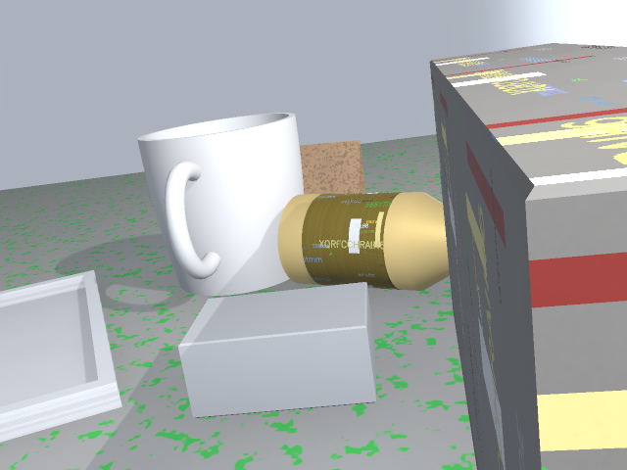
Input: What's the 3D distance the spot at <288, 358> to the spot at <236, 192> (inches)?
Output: 5 inches
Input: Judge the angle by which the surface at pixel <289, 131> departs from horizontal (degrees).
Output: 90°
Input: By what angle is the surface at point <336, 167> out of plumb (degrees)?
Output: 23°
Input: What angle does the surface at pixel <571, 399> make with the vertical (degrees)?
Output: 0°
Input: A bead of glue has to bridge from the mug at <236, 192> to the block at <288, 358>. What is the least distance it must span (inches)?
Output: 2 inches
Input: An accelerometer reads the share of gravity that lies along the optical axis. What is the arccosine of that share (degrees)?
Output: 75°
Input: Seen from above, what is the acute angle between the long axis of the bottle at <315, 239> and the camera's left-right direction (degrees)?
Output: 30°
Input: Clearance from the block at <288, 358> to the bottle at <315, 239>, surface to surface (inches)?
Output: 2 inches
